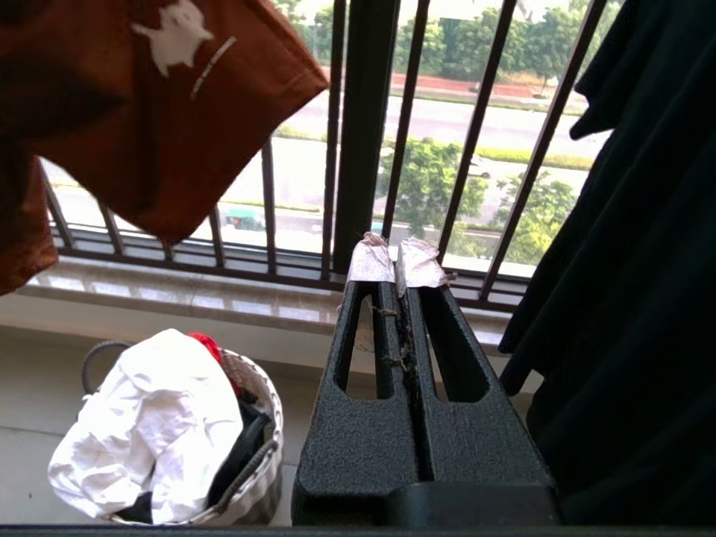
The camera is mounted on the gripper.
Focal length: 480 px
* **camera-nearest of pixel <73, 494> and pixel <260, 337>:** Pixel <73, 494>.
* **farther one between pixel <151, 465> and pixel <70, 390>:** Pixel <70, 390>.
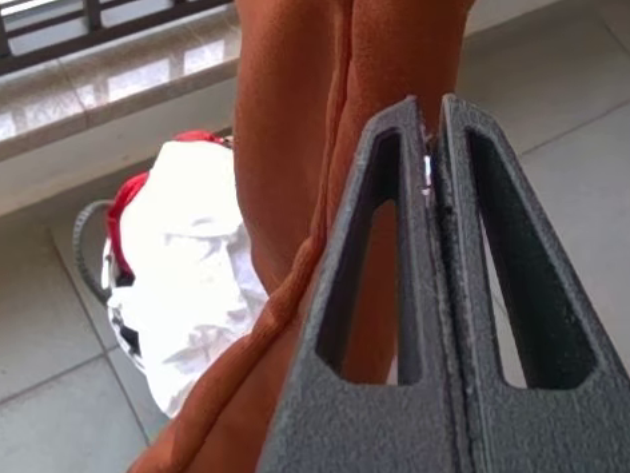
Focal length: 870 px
* **camera-nearest of pixel <4, 136> and pixel <529, 47>:** Pixel <4, 136>.
* **farther one between pixel <186, 118> and pixel <23, 63>:** Pixel <186, 118>.
